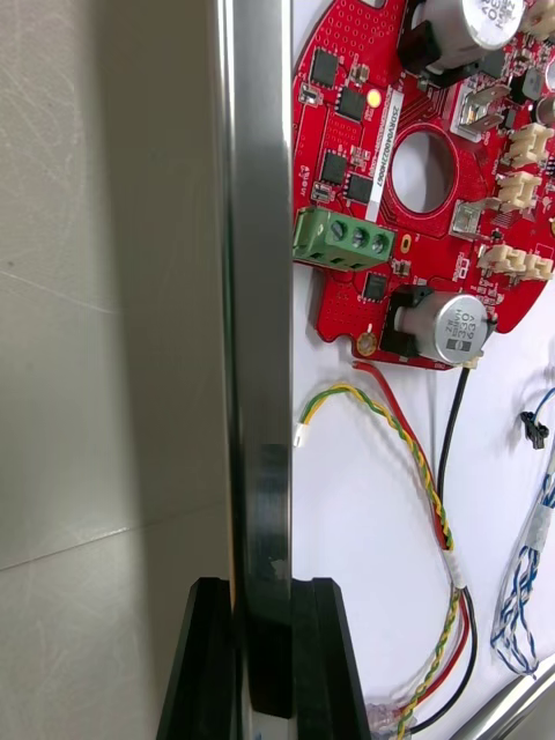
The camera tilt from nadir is 32°.
